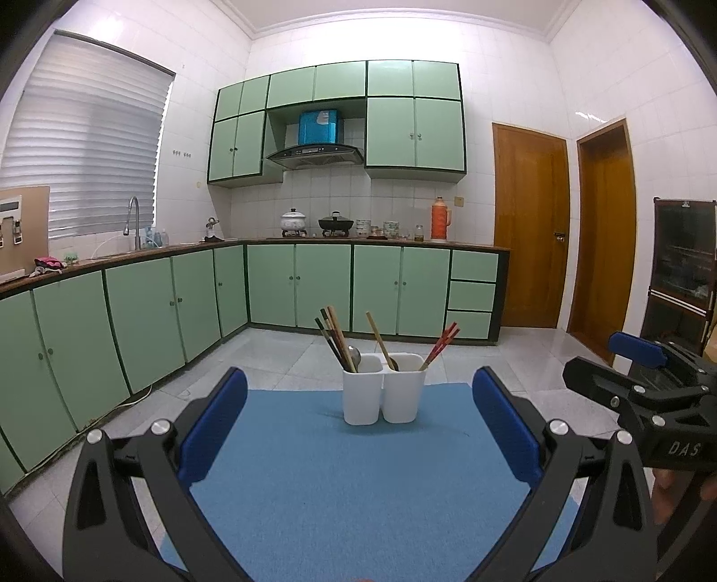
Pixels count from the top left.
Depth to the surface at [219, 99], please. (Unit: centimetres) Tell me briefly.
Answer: Seen from the camera, the surface at [219, 99] lies at a depth of 200cm.
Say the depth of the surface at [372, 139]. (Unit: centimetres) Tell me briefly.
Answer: Along the camera's viewing axis, the surface at [372, 139] is 191cm out.
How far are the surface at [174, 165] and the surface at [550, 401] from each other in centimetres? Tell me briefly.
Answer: As the crow flies, the surface at [174, 165] to the surface at [550, 401] is 320cm.
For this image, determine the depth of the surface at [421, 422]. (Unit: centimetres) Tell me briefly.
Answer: From where the picture was taken, the surface at [421, 422] is about 49cm away.
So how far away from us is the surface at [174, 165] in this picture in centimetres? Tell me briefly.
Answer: The surface at [174, 165] appears at a camera distance of 175cm.
